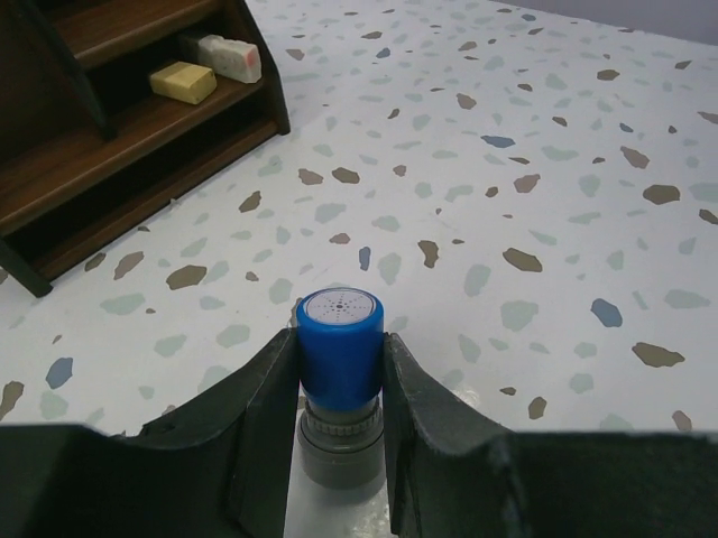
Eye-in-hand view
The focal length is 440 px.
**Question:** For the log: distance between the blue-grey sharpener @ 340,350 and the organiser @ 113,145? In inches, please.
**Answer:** 7.6 inches.

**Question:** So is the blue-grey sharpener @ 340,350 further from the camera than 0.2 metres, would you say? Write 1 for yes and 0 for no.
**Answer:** 0

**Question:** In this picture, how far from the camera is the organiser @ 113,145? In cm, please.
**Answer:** 23.5 centimetres.

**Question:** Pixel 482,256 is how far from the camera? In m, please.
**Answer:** 0.227 metres.

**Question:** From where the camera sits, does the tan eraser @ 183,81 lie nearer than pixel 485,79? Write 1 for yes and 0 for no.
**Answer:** 1

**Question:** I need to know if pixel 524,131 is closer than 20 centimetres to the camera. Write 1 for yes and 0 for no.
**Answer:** 0

